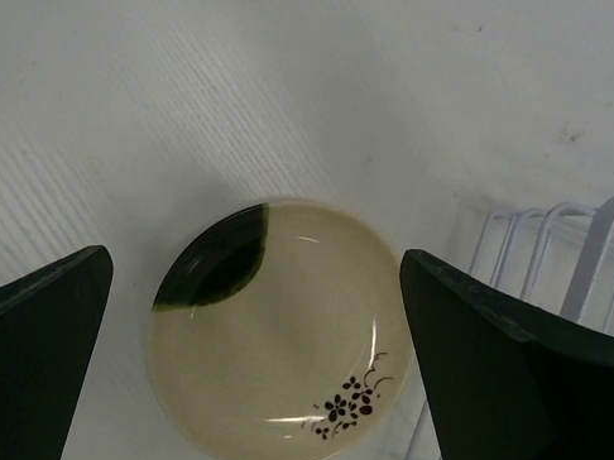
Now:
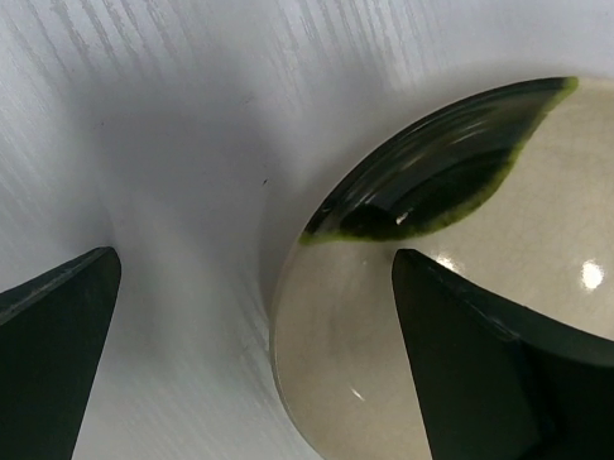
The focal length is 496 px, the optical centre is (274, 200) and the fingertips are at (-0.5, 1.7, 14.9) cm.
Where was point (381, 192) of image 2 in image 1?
[191, 277]
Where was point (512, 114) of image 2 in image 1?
[249, 222]
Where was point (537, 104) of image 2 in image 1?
[259, 215]
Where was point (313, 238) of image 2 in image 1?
[160, 307]
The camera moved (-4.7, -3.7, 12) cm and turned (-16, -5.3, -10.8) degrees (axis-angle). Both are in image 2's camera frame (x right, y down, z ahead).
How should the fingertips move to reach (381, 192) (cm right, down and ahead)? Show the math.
Match in image 1: (191, 277)
Lens distortion: small
With the camera's turn undone = (191, 277) rotated by (16, 5.3, 10.8) degrees = (238, 126)
Disparity in x = 238 - 381 = -143 px
Pixels from centre = 238 - 274 = -36 px
Depth = (focal length * move right - pixels from centre * move ahead) / disparity = (496 * (-4.7) - (-36) * 12) / (-143) = (-2331.2 - (-432)) / (-143) = -1899.2 / (-143) = 13.3 cm
Right of the camera = (x - centre x) * depth / focal length = (381 - 274) * 13.3 / 496 = 2.9 cm
Down from the camera = (y - centre y) * depth / focal length = (192 - 200) * 13.3 / 496 = -0.2 cm
Offset = (right, down, depth) - fingertips = (2.9, -0.2, 13.3) - (-0.5, 1.7, 14.9) = (3.4, -1.9, -1.6) cm
Between the fingers? no
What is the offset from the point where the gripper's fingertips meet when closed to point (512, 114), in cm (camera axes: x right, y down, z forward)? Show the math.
Match in image 1: (249, 222)
Lens distortion: small
With the camera's turn undone = (249, 222) rotated by (16, 5.3, 10.8) degrees = (304, 81)
Disparity in x = 304 - 512 = -208 px
Pixels from centre = 304 - 274 = 30 px
Depth = (focal length * move right - pixels from centre * move ahead) / disparity = (496 * (-4.7) - 30 * 12) / (-208) = (-2331.2 - 360) / (-208) = -2691.2 / (-208) = 12.9 cm
Right of the camera = (x - centre x) * depth / focal length = (512 - 274) * 12.9 / 496 = 6.2 cm
Down from the camera = (y - centre y) * depth / focal length = (114 - 200) * 12.9 / 496 = -2.2 cm
Offset = (right, down, depth) - fingertips = (6.2, -2.2, 12.9) - (-0.5, 1.7, 14.9) = (6.7, -3.9, -2.0) cm
Between the fingers? no
